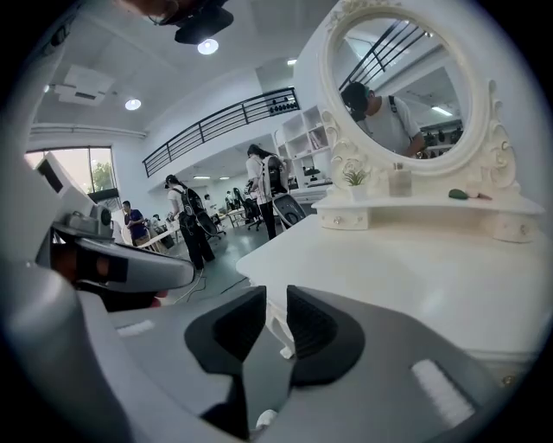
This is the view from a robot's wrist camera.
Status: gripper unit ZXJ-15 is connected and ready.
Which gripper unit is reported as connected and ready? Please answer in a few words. Unit ZXJ-15
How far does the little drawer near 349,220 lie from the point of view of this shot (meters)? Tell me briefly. 0.37 m or so.
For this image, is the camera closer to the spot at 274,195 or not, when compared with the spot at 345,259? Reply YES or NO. NO
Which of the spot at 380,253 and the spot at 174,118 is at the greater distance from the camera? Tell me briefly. It's the spot at 174,118.
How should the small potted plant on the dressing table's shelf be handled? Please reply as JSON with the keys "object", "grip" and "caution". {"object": "small potted plant", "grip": "hold gently by the pot", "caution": "keep it upright and avoid crushing the leaves"}
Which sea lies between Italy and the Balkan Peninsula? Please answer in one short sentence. The Adriatic Sea lies between Italy and the Balkan Peninsula.
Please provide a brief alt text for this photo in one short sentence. A fisheye view past a gripper's black-tipped jaws shows an ornate white vanity with an oval mirror in a busy workspace.
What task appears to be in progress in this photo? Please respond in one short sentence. A gripper appears to be operating at a white dressing table, possibly to handle the small items on it.
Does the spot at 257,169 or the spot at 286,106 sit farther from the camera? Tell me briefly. The spot at 286,106 lies farther out.
